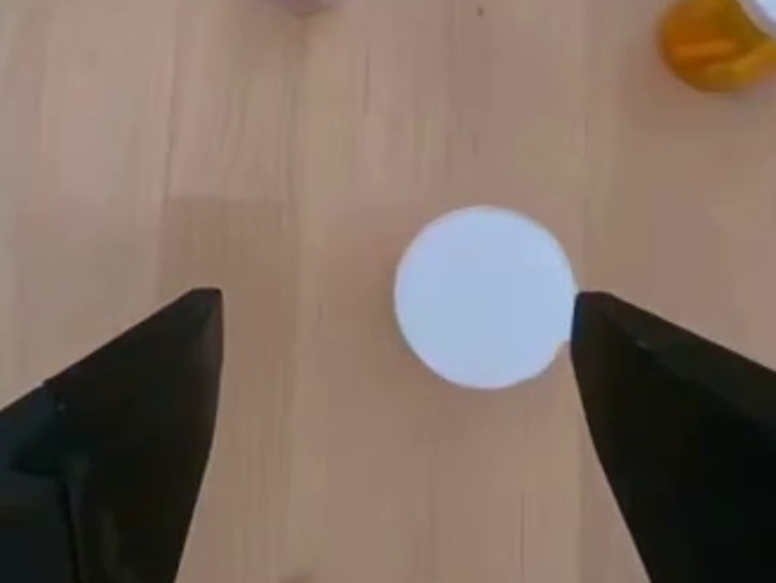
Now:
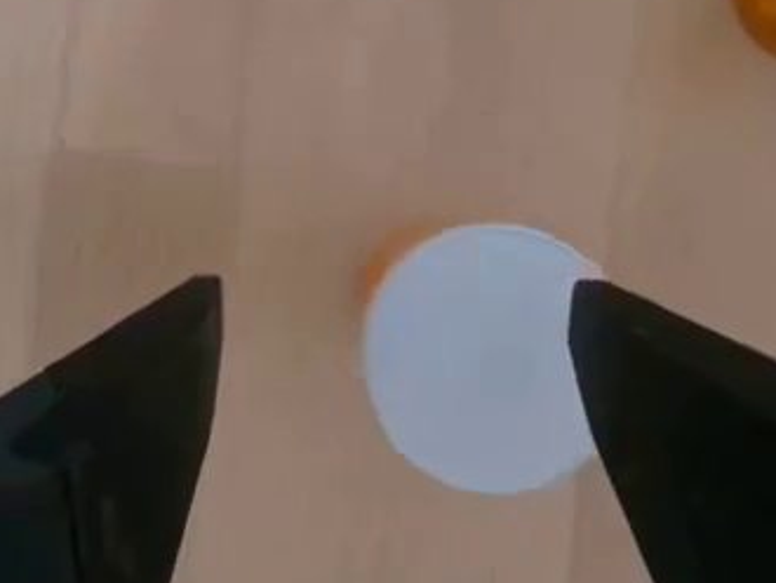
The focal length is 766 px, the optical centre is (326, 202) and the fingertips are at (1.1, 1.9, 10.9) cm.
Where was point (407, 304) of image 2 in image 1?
[426, 275]
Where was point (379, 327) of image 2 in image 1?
[402, 297]
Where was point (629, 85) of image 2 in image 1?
[587, 119]
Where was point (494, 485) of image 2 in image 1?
[517, 381]
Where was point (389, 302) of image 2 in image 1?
[407, 277]
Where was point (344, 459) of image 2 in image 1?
[400, 416]
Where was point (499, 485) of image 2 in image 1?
[520, 380]
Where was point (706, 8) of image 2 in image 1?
[639, 55]
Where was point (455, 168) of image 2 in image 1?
[463, 190]
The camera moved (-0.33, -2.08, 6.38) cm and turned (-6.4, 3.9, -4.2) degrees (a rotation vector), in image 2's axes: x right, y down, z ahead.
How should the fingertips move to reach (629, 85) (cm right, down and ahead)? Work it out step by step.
In image 1: (587, 119)
Lens distortion: small
With the camera's turn undone = (587, 119) rotated by (6.4, -3.9, 4.2) degrees = (542, 51)
Parallax in x = 542 - 629 = -87 px
Pixels from centre = 542 - 326 = 216 px
Depth = (focal length * move right - pixels from centre * move ahead) / parallax = (766 * (-0.33) - 216 * 6.38) / (-87) = (-252.78 - 1378.08) / (-87) = -1630.86 / (-87) = 18.7 cm
Right of the camera = (x - centre x) * depth / focal length = (629 - 326) * 18.7 / 766 = 7.4 cm
Down from the camera = (y - centre y) * depth / focal length = (85 - 202) * 18.7 / 766 = -2.9 cm
From the fingertips = (right, down, depth) - fingertips = (7.4, -2.9, 18.7) - (1.1, 1.9, 10.9) = (6.3, -4.8, 7.8) cm
If I closed now, would that point be between the fingertips? no
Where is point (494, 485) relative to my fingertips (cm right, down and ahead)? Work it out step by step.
In image 1: (517, 381)
Lens distortion: small
With the camera's turn undone = (517, 381) rotated by (6.4, -3.9, 4.2) degrees = (449, 302)
Parallax in y = 302 - 485 = -183 px
Pixels from centre = 302 - 202 = 100 px
Depth = (focal length * move down - pixels from centre * move ahead) / parallax = (766 * (-2.08) - 100 * 6.38) / (-183) = (-1593.28 - 638) / (-183) = -2231.28 / (-183) = 12.2 cm
Right of the camera = (x - centre x) * depth / focal length = (494 - 326) * 12.2 / 766 = 2.7 cm
Down from the camera = (y - centre y) * depth / focal length = (485 - 202) * 12.2 / 766 = 4.5 cm
From the fingertips = (right, down, depth) - fingertips = (2.7, 4.5, 12.2) - (1.1, 1.9, 10.9) = (1.6, 2.6, 1.3) cm
If I closed now, would that point be between the fingertips? no
